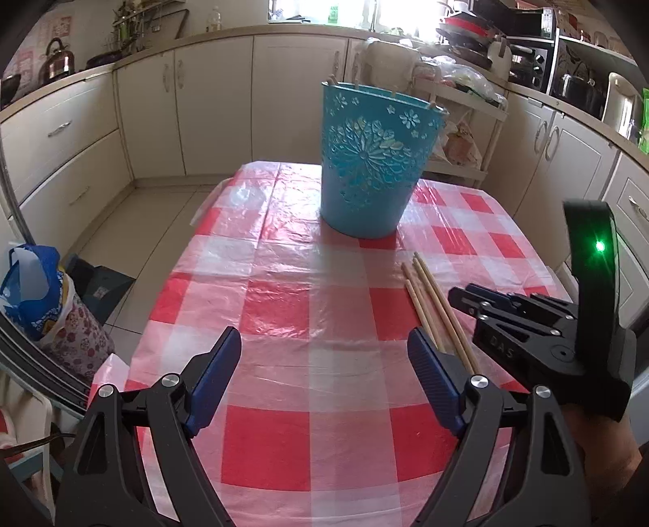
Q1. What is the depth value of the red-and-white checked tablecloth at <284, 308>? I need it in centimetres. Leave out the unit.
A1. 20.4

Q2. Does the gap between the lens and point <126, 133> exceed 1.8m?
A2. no

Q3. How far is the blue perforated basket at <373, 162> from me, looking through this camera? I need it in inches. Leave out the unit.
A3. 8.3

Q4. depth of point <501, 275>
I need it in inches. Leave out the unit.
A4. 10.4

